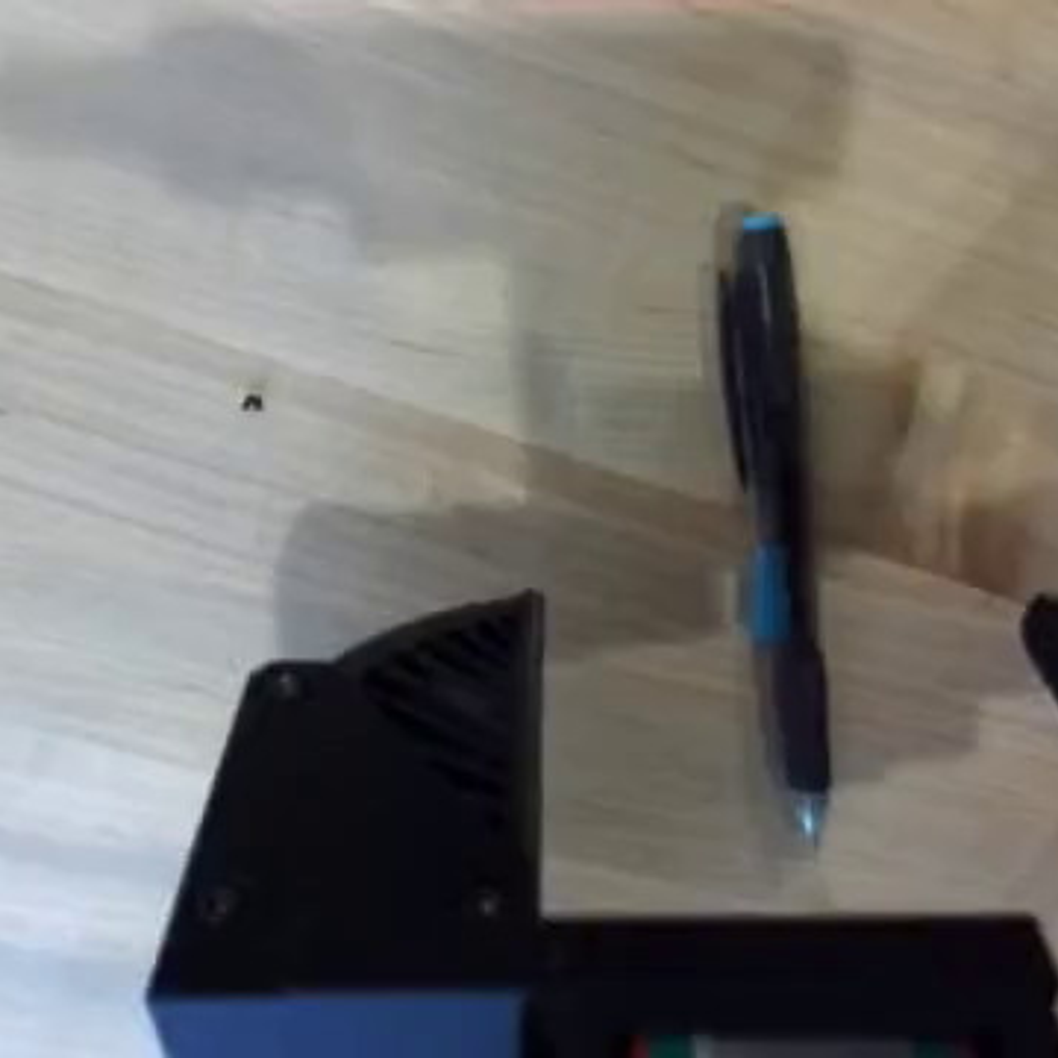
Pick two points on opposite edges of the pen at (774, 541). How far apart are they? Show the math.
Actual size ≈ 14.4 cm
Opposite edges: (751, 215), (796, 828)
Apparent size = √((796 − 751)² + (828 − 215)²) = 615 px
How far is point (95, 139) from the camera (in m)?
0.203
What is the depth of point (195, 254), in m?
0.210
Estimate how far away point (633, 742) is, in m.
0.250
